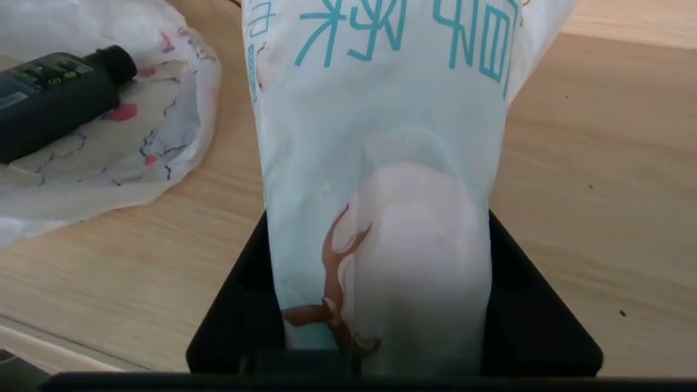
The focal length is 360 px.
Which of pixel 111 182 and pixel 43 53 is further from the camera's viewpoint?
pixel 43 53

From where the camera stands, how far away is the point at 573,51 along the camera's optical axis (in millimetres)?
364

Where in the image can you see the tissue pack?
(380, 186)

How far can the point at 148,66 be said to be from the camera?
32.3 cm

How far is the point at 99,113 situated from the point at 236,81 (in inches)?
4.32

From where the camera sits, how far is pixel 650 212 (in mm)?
221

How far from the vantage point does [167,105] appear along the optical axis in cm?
28.4

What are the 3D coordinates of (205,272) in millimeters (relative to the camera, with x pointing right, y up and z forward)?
(-72, -37, 181)

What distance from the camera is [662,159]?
0.26 metres

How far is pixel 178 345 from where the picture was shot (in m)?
0.16

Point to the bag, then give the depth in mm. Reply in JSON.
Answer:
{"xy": [98, 142], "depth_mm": 254}

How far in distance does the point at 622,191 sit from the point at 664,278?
6.4 cm

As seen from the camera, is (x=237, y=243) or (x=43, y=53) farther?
(x=43, y=53)

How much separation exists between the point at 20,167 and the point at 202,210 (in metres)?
0.14

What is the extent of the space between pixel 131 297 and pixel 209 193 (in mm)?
72

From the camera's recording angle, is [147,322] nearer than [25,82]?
Yes

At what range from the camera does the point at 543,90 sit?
31.2 cm

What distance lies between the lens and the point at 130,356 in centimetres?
15.3

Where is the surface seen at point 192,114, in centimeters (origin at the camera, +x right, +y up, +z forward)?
(-12.0, 6.5, 27.3)
